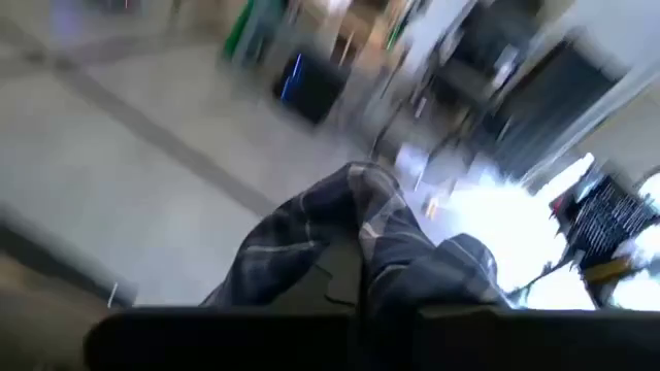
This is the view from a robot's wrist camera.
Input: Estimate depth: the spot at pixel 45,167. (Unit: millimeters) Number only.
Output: 1440
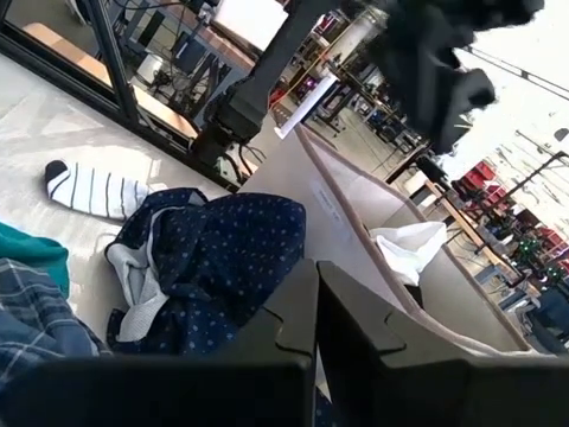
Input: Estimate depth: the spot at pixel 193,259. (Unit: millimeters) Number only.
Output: 368
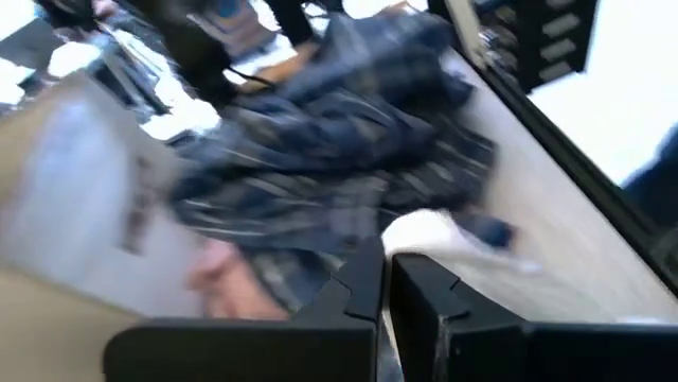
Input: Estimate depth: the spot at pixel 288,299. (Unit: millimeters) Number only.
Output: 230
